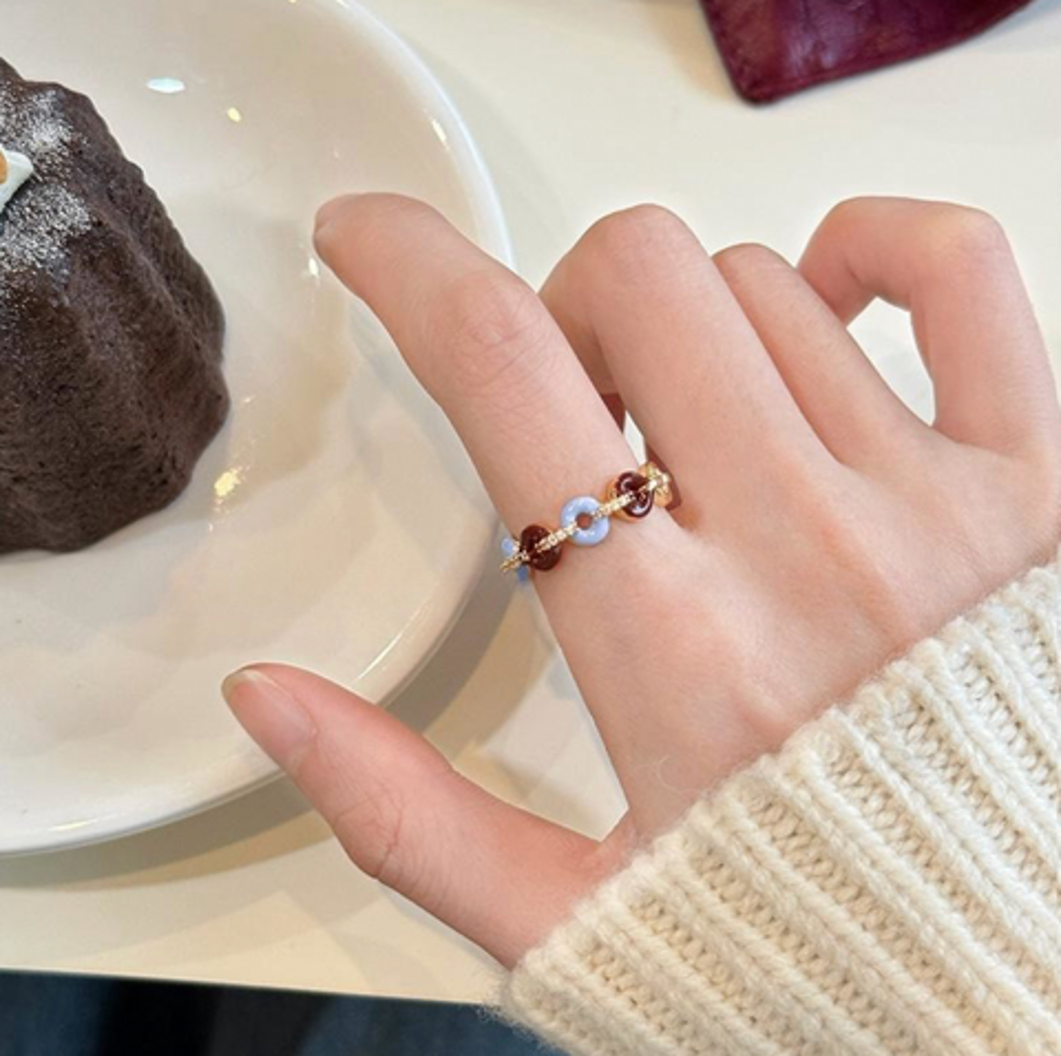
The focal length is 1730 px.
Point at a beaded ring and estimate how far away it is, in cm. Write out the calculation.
Pixel: (589, 520)
Opposite edges: (502, 566), (670, 478)
Size in pixels = sqrt((670 - 502)**2 + (566 - 478)**2) = 190 px
Real size ~ 2.1 cm
Depth = focal length * real size / size in pixels = 1730 * 2.1 / 190 = 19.1 cm
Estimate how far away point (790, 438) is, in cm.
19.8
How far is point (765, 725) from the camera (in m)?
0.187
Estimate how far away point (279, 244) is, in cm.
24.4
